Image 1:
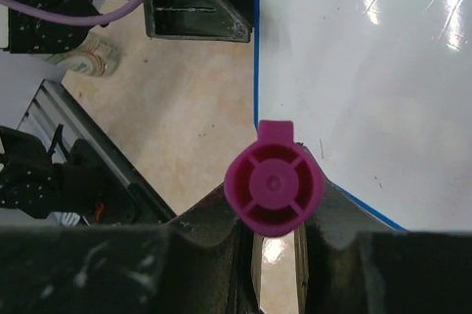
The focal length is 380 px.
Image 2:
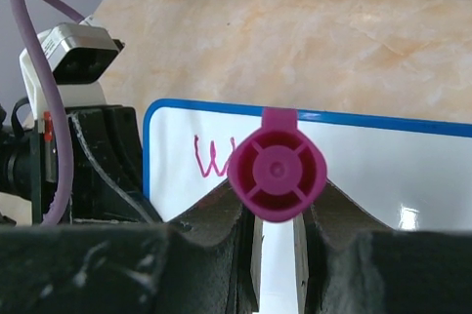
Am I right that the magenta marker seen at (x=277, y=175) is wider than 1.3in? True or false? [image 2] false
